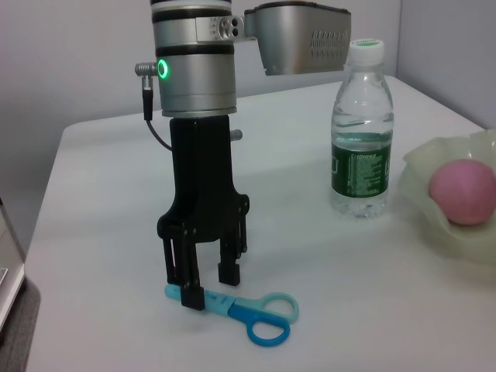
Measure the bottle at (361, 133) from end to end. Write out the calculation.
Physical span: about 18.1 cm
Opposite edges: (361, 218), (363, 39)
Span in the image = sqrt((363 - 361)^2 + (218 - 39)^2) = 179 px
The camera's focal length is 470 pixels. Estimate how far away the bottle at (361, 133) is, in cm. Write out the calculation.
Depth = focal length * physical span / span in the image = 470 * 18.1 / 179 = 47.5 cm
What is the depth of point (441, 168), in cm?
48.3
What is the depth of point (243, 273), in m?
0.445
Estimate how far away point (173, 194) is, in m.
0.584
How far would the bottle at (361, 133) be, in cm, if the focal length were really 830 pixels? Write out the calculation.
Depth = focal length * physical span / span in the image = 830 * 18.1 / 179 = 83.9 cm
